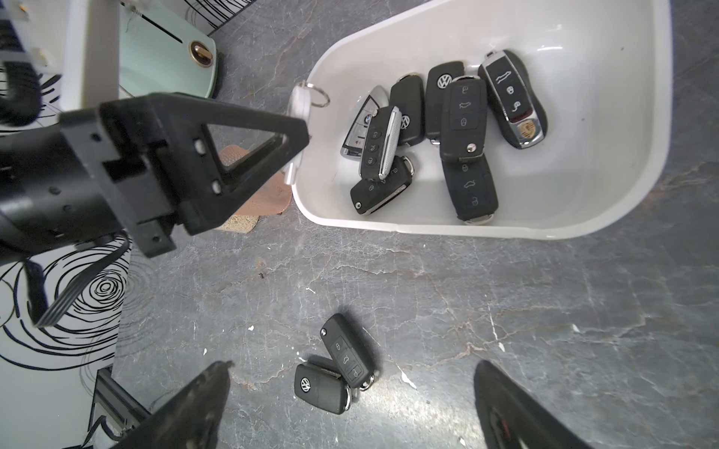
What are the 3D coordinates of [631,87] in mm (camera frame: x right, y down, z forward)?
(167, -76, 150)

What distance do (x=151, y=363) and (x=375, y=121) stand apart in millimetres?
582

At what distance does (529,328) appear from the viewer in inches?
7.32

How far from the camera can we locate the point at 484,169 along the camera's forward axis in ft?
0.654

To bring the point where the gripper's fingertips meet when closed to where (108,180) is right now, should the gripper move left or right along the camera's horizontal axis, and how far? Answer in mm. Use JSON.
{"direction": "left", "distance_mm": 104}

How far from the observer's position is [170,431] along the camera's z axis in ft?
0.210

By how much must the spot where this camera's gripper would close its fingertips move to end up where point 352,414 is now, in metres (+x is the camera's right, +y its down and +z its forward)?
(0.000, 0.126, 0.155)

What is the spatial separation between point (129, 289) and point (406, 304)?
0.670m

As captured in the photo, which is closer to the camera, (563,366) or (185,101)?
(185,101)

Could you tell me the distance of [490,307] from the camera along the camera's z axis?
0.201 m

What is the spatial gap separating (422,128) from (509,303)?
0.513ft

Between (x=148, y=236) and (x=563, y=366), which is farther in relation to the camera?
(x=563, y=366)

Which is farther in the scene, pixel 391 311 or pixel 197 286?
pixel 197 286

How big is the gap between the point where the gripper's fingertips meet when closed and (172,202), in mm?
110

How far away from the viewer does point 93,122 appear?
9.9 cm

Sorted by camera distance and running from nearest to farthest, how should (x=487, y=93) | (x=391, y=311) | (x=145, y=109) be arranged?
(x=145, y=109)
(x=487, y=93)
(x=391, y=311)

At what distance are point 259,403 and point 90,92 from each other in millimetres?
338

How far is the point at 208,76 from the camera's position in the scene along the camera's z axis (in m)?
0.450

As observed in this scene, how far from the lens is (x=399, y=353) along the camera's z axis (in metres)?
0.234

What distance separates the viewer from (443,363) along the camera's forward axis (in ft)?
0.699

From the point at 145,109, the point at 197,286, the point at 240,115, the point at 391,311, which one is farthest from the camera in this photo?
the point at 197,286

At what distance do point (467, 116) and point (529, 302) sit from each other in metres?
0.140

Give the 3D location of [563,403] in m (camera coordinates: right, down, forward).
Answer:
(0.144, 0.114, 0.171)

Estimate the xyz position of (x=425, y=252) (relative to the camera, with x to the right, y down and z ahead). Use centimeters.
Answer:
(6.7, 2.5, 23.3)

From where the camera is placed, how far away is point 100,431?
46.0 centimetres

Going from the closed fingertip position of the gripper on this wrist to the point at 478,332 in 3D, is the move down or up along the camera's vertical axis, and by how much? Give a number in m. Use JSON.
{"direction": "down", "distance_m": 0.032}

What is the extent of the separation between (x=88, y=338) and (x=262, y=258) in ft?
1.958
